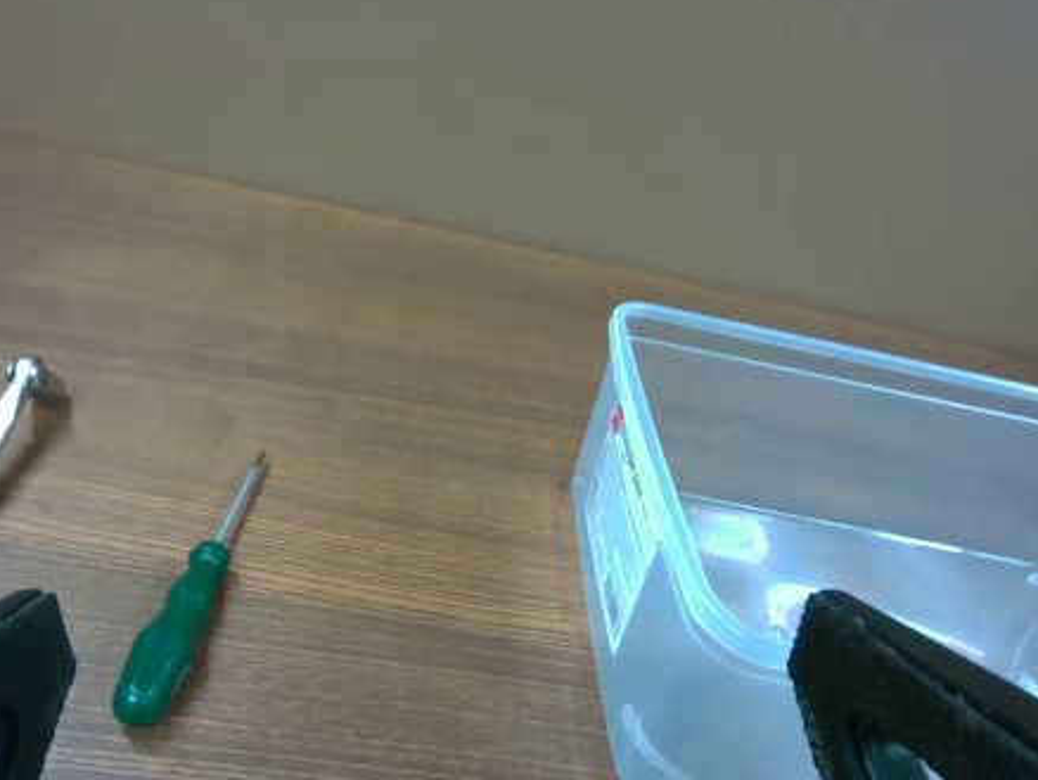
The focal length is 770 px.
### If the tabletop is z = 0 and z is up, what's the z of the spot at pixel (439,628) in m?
~0.000 m

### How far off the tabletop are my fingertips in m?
~0.166 m

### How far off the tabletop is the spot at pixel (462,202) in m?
~0.023 m

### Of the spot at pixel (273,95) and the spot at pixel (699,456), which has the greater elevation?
the spot at pixel (273,95)

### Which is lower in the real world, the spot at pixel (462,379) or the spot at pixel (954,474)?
the spot at pixel (462,379)

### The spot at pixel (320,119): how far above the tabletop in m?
~0.063 m

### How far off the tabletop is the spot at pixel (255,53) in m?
~0.100 m

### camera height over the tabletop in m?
~0.245 m

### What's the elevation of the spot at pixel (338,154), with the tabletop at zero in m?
~0.039 m

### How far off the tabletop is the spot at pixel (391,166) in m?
~0.039 m

